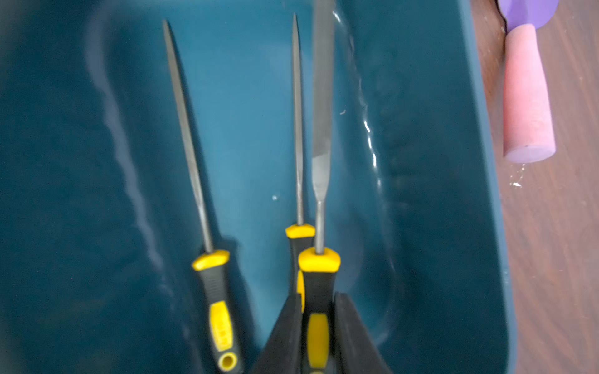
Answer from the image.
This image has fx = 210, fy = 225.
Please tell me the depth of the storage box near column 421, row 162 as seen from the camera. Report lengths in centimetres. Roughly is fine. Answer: around 11 cm
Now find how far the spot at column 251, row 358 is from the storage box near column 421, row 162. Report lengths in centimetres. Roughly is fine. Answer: around 14 cm
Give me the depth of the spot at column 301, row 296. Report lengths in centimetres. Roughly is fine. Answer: around 8 cm
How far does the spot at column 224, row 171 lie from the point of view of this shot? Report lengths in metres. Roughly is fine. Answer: around 0.12 m
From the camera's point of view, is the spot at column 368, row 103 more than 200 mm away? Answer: nope
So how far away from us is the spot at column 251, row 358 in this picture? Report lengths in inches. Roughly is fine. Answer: around 5 in
